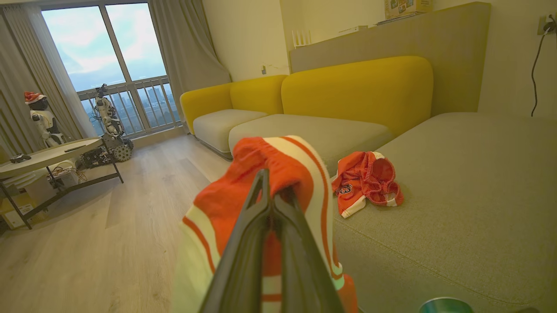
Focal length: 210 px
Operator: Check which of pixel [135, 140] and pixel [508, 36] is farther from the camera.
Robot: pixel [135, 140]
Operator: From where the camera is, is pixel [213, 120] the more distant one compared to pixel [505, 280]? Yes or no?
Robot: yes
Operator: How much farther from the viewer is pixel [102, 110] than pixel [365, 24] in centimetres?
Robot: 90
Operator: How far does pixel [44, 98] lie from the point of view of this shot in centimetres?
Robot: 222
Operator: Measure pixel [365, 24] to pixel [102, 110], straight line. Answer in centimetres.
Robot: 313
